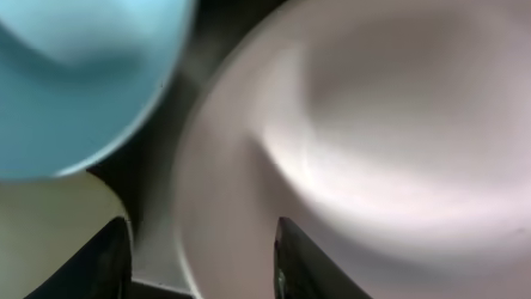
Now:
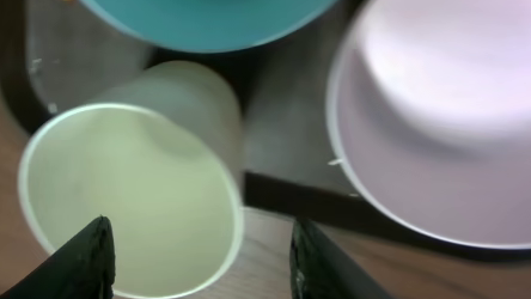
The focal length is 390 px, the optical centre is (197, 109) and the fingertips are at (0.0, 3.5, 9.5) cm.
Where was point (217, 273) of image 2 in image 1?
out of view
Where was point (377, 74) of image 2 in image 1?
[289, 174]
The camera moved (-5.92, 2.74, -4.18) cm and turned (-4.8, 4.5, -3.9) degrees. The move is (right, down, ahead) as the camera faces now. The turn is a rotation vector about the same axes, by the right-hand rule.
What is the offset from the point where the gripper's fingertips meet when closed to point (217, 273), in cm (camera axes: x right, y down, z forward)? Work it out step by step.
In image 1: out of view, so can't triangulate
Depth ≈ 12.6 cm
Right of the camera = (x - centre x) × depth / focal length = (217 - 197) × 12.6 / 390 = 0.6 cm
Down from the camera = (y - centre y) × depth / focal length = (273 - 109) × 12.6 / 390 = 5.3 cm
Offset = (right, down, depth) - fingertips = (0.6, 5.3, 12.6) - (0.0, 3.5, 9.5) = (0.6, 1.8, 3.1) cm
Would the fingertips close on that exact spot? no
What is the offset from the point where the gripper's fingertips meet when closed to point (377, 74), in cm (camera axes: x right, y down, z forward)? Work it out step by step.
In image 1: (289, 174)
Lens distortion: small
With the camera's turn undone = (289, 174) rotated by (4.8, -4.5, 3.9) degrees = (253, 145)
Shift in x = 253 - 377 = -124 px
Pixels from centre = 253 - 197 = 56 px
Depth = (focal length × move right - pixels from centre × move ahead) / shift = (390 × (-5.92) - 56 × (-4.18)) / (-124) = (-2308.8 - (-234.08)) / (-124) = -2074.72 / (-124) = 16.7 cm
Right of the camera = (x - centre x) × depth / focal length = (377 - 197) × 16.7 / 390 = 7.7 cm
Down from the camera = (y - centre y) × depth / focal length = (74 - 109) × 16.7 / 390 = -1.5 cm
Offset = (right, down, depth) - fingertips = (7.7, -1.5, 16.7) - (0.0, 3.5, 9.5) = (7.7, -5.0, 7.2) cm
Would the fingertips close on that exact spot? no
